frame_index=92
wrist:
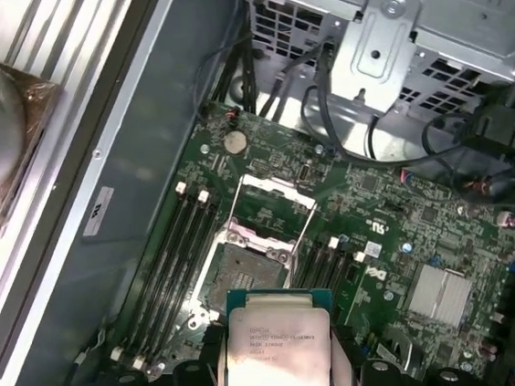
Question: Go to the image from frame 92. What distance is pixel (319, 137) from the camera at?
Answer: approx. 33 cm

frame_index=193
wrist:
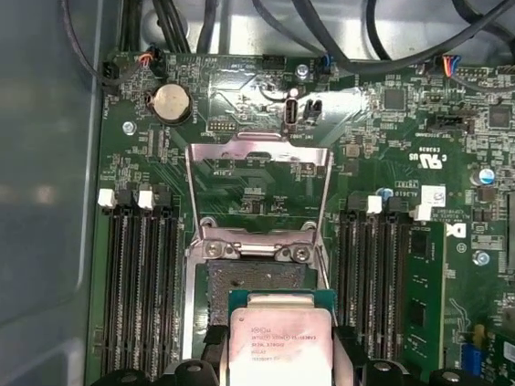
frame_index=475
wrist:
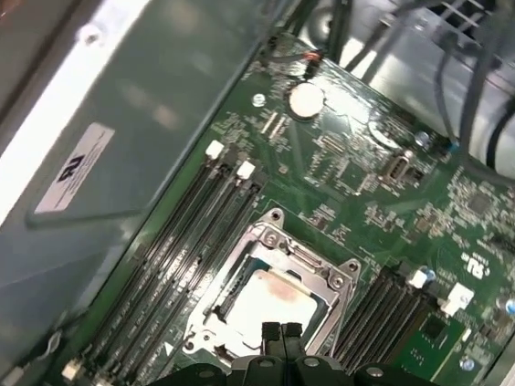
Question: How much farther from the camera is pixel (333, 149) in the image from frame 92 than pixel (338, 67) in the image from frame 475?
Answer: 10 cm

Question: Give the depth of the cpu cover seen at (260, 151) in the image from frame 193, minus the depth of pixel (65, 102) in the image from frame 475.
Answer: 13 cm

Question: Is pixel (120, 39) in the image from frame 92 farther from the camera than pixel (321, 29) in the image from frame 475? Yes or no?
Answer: no

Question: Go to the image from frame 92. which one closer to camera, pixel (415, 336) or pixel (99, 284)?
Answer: pixel (99, 284)

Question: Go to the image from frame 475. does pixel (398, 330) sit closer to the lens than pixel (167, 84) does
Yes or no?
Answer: no

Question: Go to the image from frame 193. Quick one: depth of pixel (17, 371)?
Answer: approx. 14 cm

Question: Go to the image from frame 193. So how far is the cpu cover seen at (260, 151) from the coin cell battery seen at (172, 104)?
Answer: approx. 5 cm

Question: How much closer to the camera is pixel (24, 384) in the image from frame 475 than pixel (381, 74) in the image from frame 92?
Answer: 6 cm

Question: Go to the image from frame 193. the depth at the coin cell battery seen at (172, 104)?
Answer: approx. 20 cm

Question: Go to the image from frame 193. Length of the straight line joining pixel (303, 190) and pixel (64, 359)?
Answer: approx. 15 cm

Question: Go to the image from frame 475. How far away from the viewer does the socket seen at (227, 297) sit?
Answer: approx. 21 cm

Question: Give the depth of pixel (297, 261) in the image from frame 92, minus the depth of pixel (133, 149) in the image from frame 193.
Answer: 11 cm

